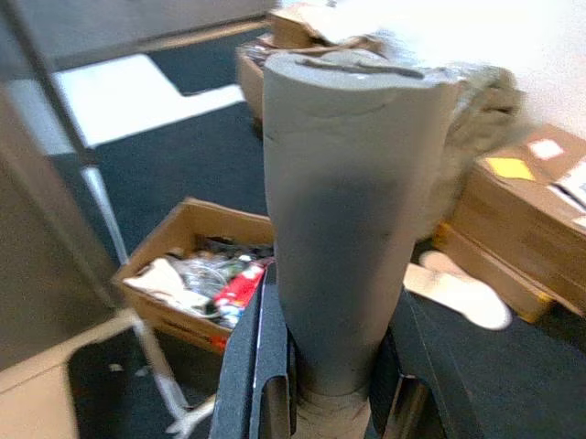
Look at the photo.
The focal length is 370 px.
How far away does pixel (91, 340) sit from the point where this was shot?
about 37.0 inches
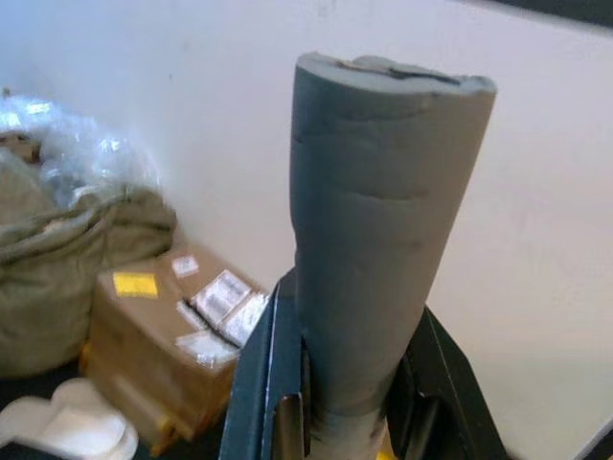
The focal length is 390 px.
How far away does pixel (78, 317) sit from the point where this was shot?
about 36.0 inches
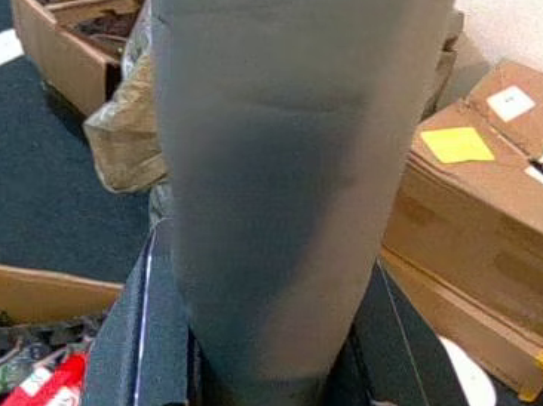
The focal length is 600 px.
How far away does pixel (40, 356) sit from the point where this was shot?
about 33.1 inches
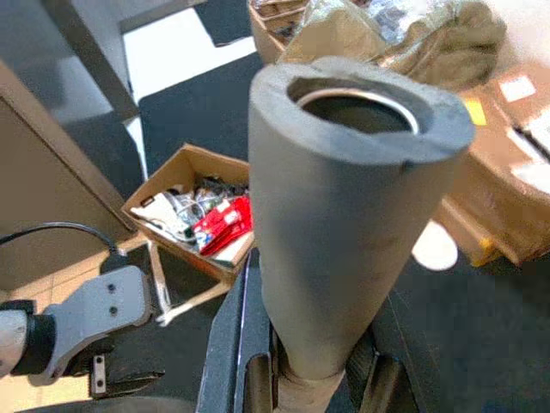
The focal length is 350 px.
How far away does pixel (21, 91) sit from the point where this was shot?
about 31.5 inches
